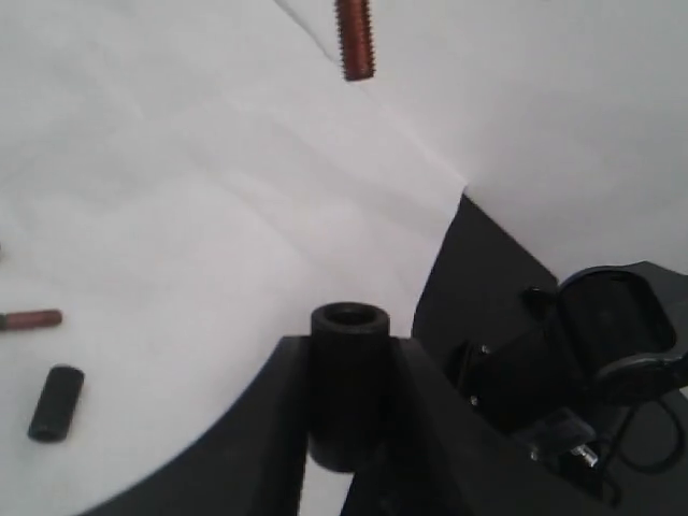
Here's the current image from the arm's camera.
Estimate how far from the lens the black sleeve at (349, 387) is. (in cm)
10.2
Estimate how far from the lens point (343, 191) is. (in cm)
55.4
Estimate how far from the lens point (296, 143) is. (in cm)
55.8
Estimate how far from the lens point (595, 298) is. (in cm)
39.3
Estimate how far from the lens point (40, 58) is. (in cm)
42.0
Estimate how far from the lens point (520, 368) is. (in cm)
42.8
